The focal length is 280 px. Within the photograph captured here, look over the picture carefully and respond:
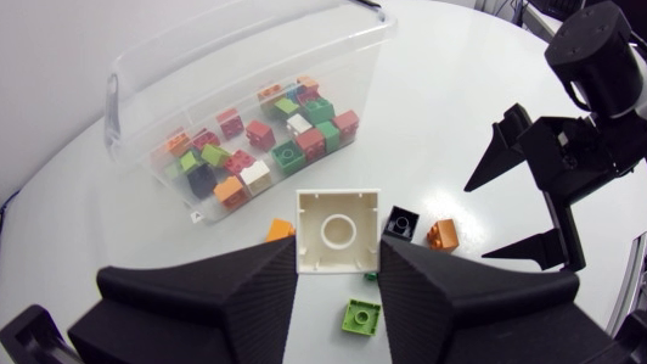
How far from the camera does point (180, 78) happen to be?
0.982 ft

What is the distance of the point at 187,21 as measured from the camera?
26.0 cm

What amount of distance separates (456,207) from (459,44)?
17.23 inches

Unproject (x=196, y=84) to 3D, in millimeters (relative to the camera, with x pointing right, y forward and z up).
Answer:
(-168, 319, 125)

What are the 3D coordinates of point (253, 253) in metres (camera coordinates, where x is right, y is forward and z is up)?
(-0.020, 0.075, -0.020)

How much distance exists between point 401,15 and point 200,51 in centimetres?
55.4

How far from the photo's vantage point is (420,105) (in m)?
0.410

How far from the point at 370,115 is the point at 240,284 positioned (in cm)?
37.9

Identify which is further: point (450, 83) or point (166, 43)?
point (450, 83)

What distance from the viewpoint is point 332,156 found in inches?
14.17

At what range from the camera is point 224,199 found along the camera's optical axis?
0.292 m

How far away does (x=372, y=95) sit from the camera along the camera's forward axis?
0.424 m

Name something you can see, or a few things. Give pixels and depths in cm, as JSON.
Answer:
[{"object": "white brick", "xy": [338, 228], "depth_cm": 10.8}, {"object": "container", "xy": [204, 60], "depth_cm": 30.4}]

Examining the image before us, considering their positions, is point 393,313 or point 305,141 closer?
point 393,313

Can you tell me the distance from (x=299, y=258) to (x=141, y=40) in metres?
0.579

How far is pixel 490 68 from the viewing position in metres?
0.474

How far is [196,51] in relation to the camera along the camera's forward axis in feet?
0.953

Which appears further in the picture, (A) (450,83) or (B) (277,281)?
(A) (450,83)
